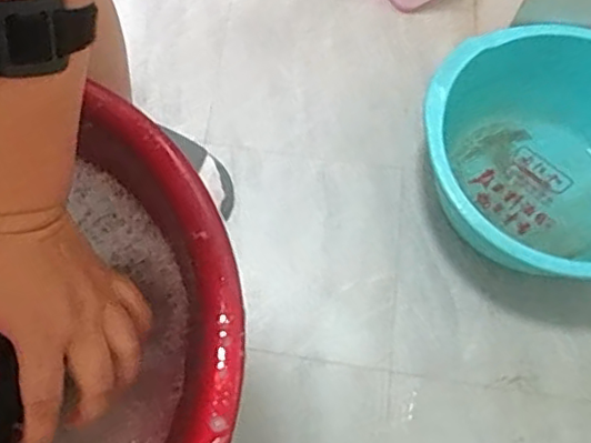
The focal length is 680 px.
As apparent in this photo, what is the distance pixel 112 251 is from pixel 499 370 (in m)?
0.64

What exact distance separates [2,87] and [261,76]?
75.7 centimetres

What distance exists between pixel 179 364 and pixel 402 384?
1.786 ft

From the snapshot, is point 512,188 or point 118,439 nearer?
point 118,439

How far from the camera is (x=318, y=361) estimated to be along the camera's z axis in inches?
35.69

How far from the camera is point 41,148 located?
0.34 meters

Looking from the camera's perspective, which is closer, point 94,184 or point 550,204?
point 94,184

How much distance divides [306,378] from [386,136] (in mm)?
376

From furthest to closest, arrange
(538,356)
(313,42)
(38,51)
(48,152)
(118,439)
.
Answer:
(313,42) > (538,356) > (118,439) > (48,152) > (38,51)

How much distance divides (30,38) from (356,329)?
70.2 cm

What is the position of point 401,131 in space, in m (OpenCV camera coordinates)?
(0.153, -0.135, 1.031)

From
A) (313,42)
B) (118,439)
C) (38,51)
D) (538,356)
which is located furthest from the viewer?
(313,42)

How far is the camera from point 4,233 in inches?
13.32

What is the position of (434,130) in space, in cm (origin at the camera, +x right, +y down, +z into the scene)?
(16.8, -11.4, 86.3)

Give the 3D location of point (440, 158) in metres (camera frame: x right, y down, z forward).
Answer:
(0.173, -0.078, 0.853)

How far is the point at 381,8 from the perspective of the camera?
111.4 cm

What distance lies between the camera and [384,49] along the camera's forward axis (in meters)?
1.07

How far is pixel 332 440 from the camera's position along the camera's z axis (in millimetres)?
869

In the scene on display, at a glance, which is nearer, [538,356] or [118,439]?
[118,439]

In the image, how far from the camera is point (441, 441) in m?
0.89

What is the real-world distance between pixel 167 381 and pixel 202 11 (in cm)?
80.6

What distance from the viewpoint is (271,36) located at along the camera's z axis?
1078mm

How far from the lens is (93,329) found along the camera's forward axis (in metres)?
0.36
